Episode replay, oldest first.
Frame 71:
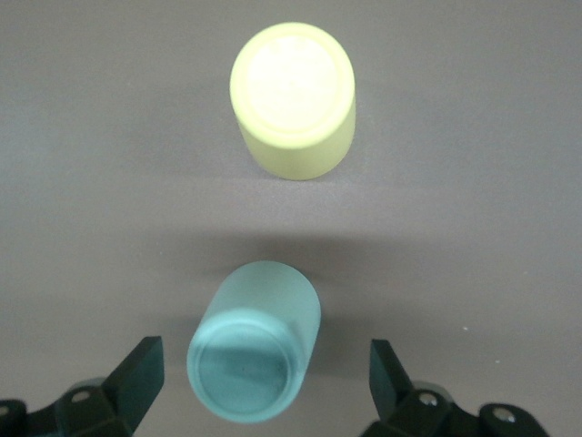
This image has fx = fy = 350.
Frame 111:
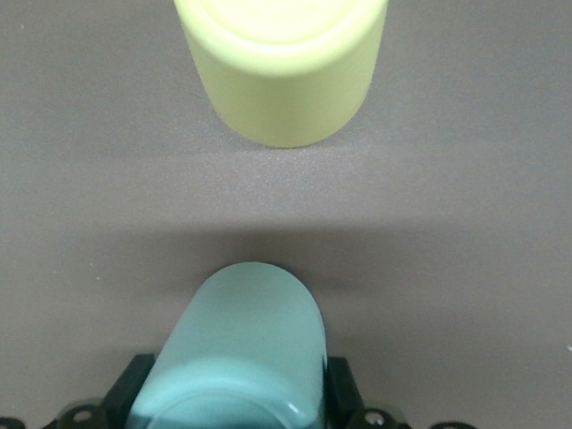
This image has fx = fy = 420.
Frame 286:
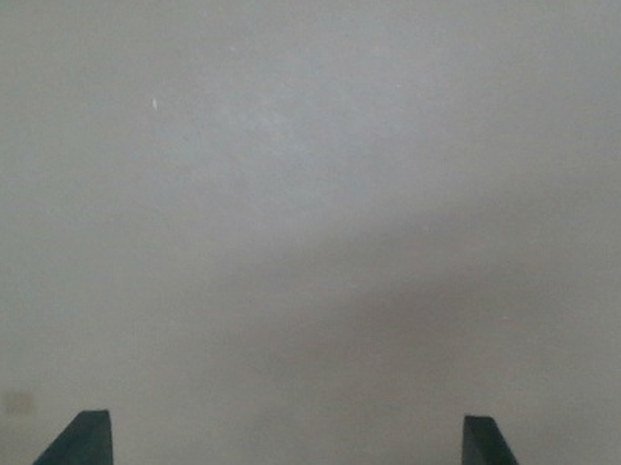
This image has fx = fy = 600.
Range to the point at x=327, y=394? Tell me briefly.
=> 60.1 centimetres from the camera.
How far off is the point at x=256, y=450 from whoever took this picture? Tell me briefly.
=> That's 60.9 centimetres.
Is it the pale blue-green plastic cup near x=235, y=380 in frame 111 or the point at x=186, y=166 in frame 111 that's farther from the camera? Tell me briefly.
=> The point at x=186, y=166 in frame 111, it's more distant.
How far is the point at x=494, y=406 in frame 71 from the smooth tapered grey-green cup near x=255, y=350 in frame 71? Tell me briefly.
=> Around 9.6 centimetres, point to point.
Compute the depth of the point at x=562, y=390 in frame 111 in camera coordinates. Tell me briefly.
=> 18.9 centimetres, roughly.
